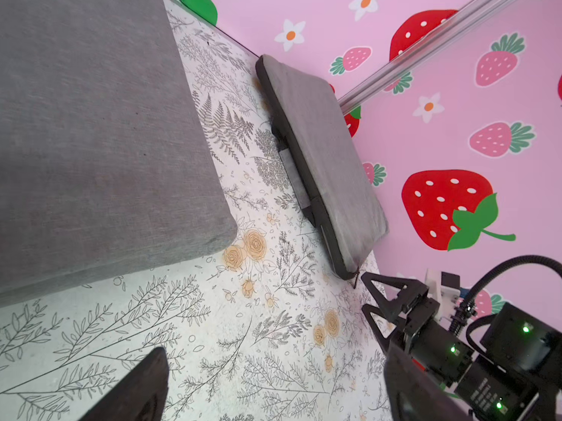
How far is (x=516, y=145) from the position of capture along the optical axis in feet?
1.60

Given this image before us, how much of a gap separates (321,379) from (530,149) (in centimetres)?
53.9

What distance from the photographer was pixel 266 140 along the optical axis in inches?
16.16

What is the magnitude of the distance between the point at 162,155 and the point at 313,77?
43.2 cm

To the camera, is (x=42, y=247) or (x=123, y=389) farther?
(x=42, y=247)

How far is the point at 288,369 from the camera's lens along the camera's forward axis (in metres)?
0.30

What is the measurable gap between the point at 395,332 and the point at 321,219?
18.4cm

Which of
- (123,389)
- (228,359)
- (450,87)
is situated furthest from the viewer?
(450,87)

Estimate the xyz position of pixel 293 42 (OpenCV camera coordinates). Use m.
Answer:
(0.025, -0.319, 0.512)

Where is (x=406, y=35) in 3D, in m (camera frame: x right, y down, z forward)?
(0.281, -0.369, 0.570)

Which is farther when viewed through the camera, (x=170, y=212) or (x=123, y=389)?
(x=170, y=212)

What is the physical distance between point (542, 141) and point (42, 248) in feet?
2.33

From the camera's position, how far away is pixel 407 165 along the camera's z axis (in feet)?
2.04

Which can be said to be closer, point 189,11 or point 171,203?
point 171,203

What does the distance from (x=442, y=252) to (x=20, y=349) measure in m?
0.66

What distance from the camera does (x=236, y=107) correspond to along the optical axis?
38.3cm

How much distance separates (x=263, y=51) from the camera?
1.684 feet

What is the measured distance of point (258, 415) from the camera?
25.4 cm

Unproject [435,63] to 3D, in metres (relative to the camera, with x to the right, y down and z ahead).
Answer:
(0.359, -0.320, 0.590)

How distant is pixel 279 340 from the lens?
0.30 meters

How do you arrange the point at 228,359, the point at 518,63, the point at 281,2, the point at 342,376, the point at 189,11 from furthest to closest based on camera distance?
1. the point at 518,63
2. the point at 281,2
3. the point at 189,11
4. the point at 342,376
5. the point at 228,359

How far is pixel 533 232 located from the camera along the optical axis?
0.46 meters

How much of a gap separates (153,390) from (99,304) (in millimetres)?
146
